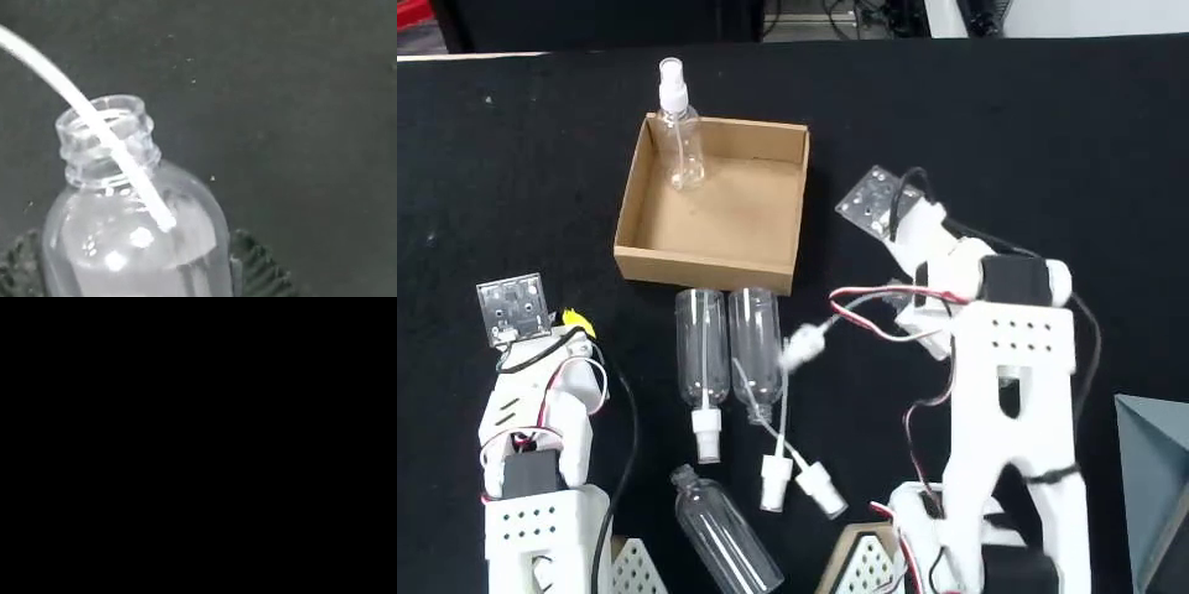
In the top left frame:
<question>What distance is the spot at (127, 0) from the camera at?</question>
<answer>20.1 cm</answer>
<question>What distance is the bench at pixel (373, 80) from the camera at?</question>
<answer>23.9 cm</answer>
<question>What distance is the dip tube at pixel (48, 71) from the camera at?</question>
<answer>19.6 cm</answer>
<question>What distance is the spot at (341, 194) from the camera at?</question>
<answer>24.5 cm</answer>
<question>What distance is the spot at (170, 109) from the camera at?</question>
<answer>21.4 cm</answer>
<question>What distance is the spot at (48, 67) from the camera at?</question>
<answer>19.6 cm</answer>
